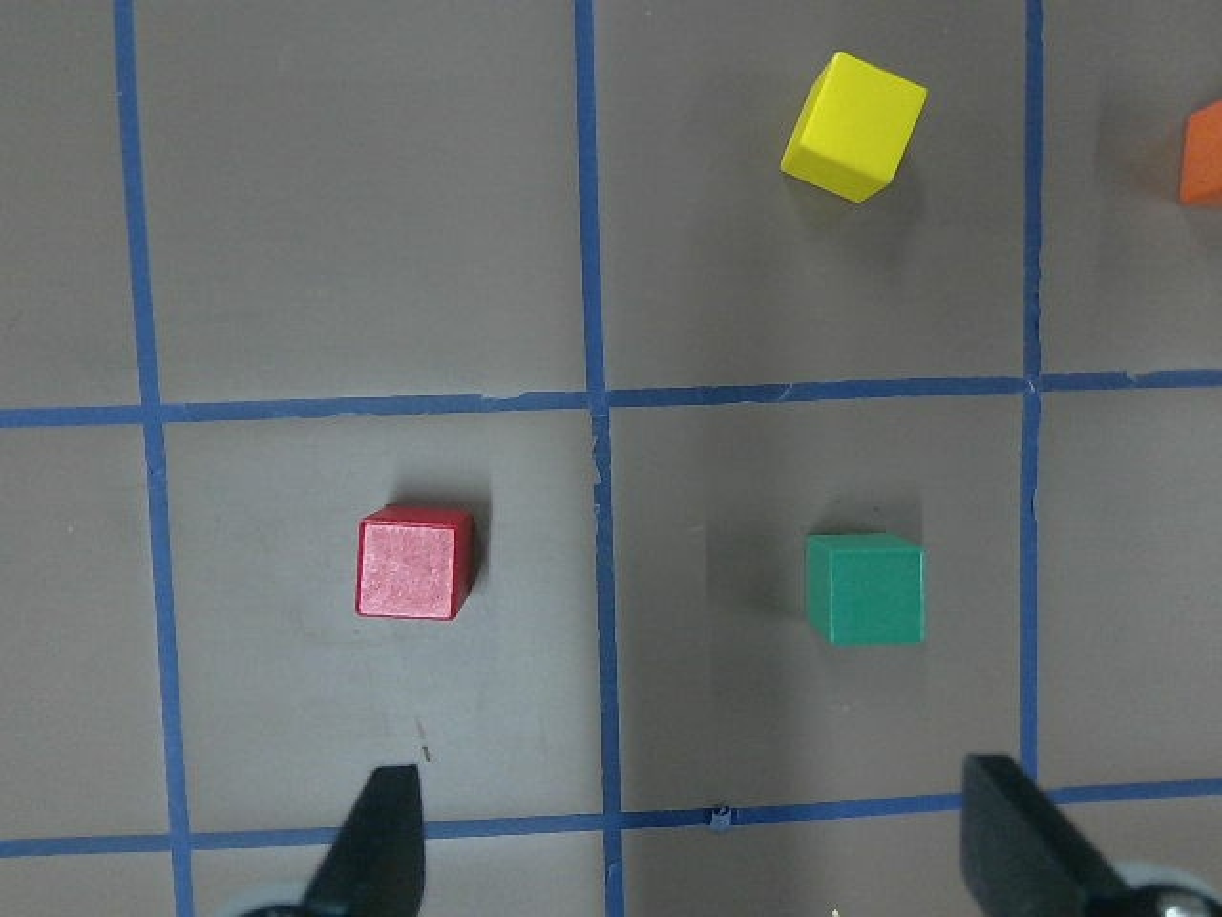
Prompt: Of the two sideways gaps around the green block at pixel (863, 577), is the gap to the left border the larger one?
Response: yes

Prompt: If the photo were rotated 90 degrees counterclockwise, would the red block at pixel (413, 562) appear below or above the green block at pixel (863, 577)?
Response: below

